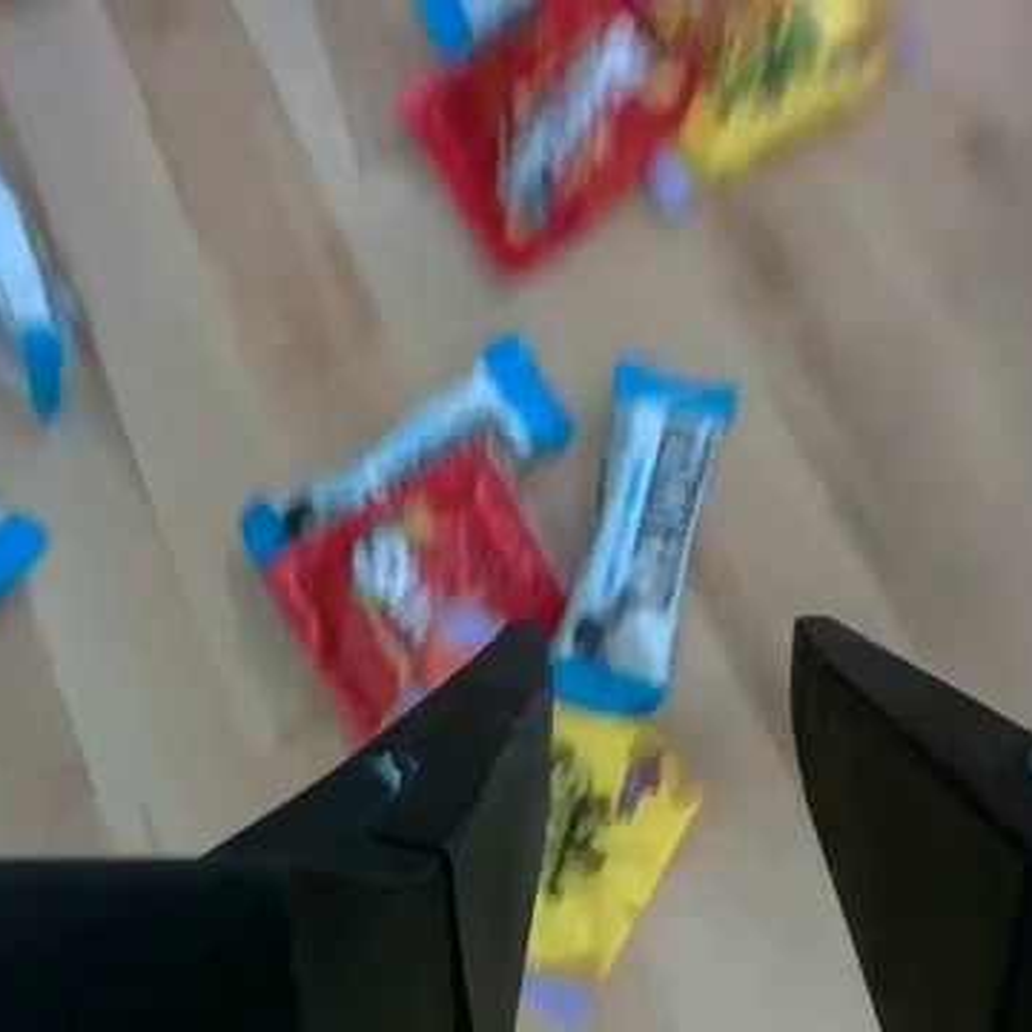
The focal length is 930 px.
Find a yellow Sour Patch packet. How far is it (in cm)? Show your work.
Position in the image: (626, 798)
Endpoints: (603, 971), (631, 721)
Size in the image = sqrt((631 - 603)^2 + (971 - 721)^2) = 252 px
Actual size ≈ 6.1 cm
Distance from the camera = focal length * actual size / size in the image = 930 * 6.1 / 252 = 22.5 cm
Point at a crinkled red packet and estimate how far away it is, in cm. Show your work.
Position in the image: (402, 583)
Endpoints: (309, 652), (528, 527)
Size in the image = sqrt((528 - 309)^2 + (652 - 527)^2) = 252 px
Actual size ≈ 6.8 cm
Distance from the camera = focal length * actual size / size in the image = 930 * 6.8 / 252 = 25.1 cm
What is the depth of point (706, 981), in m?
0.23
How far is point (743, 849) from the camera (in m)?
0.23
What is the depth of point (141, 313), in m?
0.29
